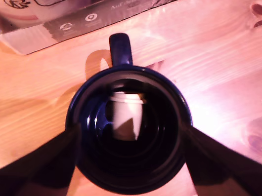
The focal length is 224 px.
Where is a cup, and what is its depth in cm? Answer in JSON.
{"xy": [120, 50], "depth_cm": 16.2}
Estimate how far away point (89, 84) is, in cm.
14.9
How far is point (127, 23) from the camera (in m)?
0.26
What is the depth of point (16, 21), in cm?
19.5
